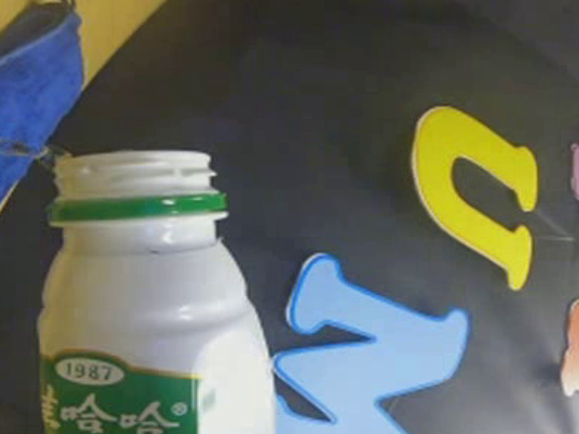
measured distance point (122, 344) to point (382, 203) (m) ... 0.595
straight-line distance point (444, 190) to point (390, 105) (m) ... 0.169
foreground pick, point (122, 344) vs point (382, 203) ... point (122, 344)
